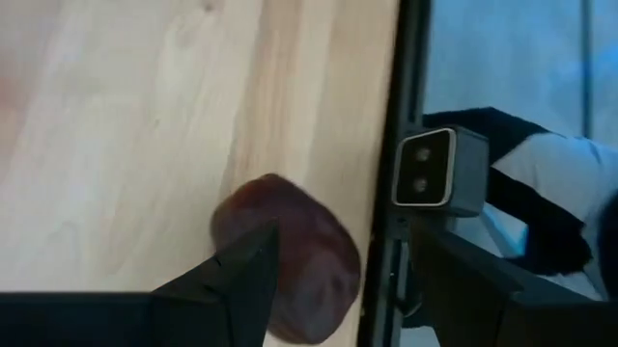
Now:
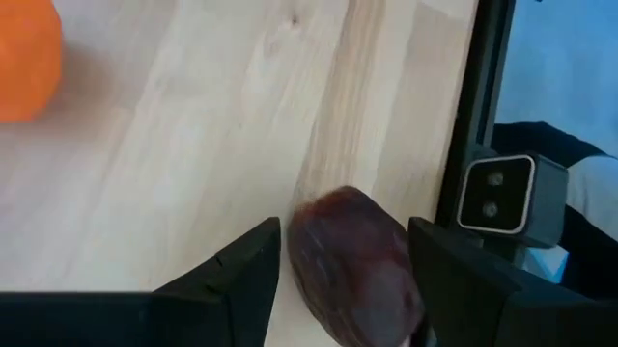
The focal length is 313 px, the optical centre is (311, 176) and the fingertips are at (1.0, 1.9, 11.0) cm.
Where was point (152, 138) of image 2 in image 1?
[52, 141]
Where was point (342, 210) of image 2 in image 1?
[264, 199]
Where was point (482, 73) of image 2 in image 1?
[407, 59]
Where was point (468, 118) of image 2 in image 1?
[399, 98]
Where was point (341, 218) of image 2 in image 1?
[264, 207]
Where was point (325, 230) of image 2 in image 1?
[247, 220]
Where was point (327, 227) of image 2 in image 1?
[250, 217]
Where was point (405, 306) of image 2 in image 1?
[333, 288]
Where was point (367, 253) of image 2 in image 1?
[293, 239]
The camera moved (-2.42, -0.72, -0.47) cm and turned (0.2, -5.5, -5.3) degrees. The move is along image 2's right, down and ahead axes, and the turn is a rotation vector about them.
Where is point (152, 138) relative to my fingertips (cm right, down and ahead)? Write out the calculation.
In image 1: (52, 141)
Lens distortion: small
Corrected for the turn = (52, 141) rotated by (-0.2, 5.5, 5.3) degrees = (103, 124)
Parallax in x = 103 - 152 = -49 px
Pixels from centre = 103 - 311 = -208 px
Depth = (focal length * move right - pixels from centre * move ahead) / parallax = (313 * (-2.42) - (-208) * (-0.47)) / (-49) = (-757.46 - 97.76) / (-49) = -855.22 / (-49) = 17.5 cm
Right of the camera: about -9.1 cm
Down from the camera: about -2.1 cm
From the fingertips = (right, down, depth) - fingertips = (-9.1, -2.1, 17.5) - (1.0, 1.9, 11.0) = (-10.1, -4.0, 6.5) cm
If I closed now, would that point be between the fingertips? no
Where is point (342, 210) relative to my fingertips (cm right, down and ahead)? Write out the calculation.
In image 1: (264, 199)
Lens distortion: small
Corrected for the turn = (264, 199) rotated by (-0.2, 5.5, 5.3) degrees = (292, 197)
Parallax in x = 292 - 342 = -50 px
Pixels from centre = 292 - 311 = -19 px
Depth = (focal length * move right - pixels from centre * move ahead) / parallax = (313 * (-2.42) - (-19) * (-0.47)) / (-50) = (-757.46 - 8.93) / (-50) = -766.39 / (-50) = 15.3 cm
Right of the camera = (x - centre x) * depth / focal length = (342 - 311) * 15.3 / 313 = 1.5 cm
Down from the camera = (y - centre y) * depth / focal length = (210 - 176) * 15.3 / 313 = 1.7 cm
From the fingertips = (right, down, depth) - fingertips = (1.5, 1.7, 15.3) - (1.0, 1.9, 11.0) = (0.5, -0.2, 4.3) cm
If I closed now, would that point be between the fingertips? no
